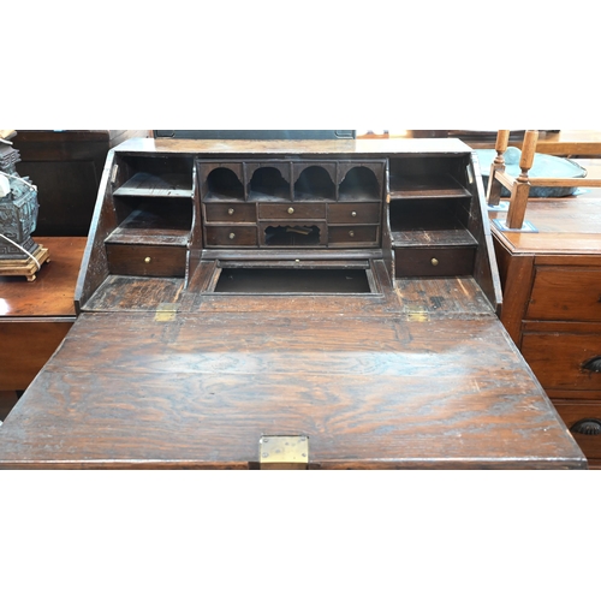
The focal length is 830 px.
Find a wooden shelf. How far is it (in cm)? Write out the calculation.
Pixel: (433, 238)
Edge pixels: (391, 236), (475, 238)
Span in the image = sqrt((475 - 391)^2 + (238 - 236)^2) = 84 px
Physical span: about 20.0 cm
Depth = focal length * physical span / span in the image = 830 * 20.0 / 84 = 197.6 cm
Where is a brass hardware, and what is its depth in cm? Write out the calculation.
Pixel: (284, 452)
Edge pixels: (259, 452), (308, 452)
Span in the image = 308 - 259 = 49 px
Physical span: about 8.6 cm
Depth = focal length * physical span / span in the image = 830 * 8.6 / 49 = 145.7 cm
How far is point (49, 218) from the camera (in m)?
2.287
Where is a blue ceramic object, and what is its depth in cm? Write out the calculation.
Pixel: (535, 172)
Edge pixels: (478, 161), (584, 177)
Span in the image = sqrt((584 - 478)^2 + (177 - 161)^2) = 107 px
Physical span: about 30.5 cm
Depth = focal length * physical span / span in the image = 830 * 30.5 / 107 = 236.6 cm
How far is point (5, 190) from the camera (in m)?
1.897
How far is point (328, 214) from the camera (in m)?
1.996
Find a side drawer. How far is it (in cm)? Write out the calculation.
Pixel: (147, 260)
Edge pixels: (108, 257), (185, 262)
Span in the image = sqrt((185 - 108)^2 + (262 - 257)^2) = 77 px
Physical span: about 18.2 cm
Depth = focal length * physical span / span in the image = 830 * 18.2 / 77 = 196.2 cm
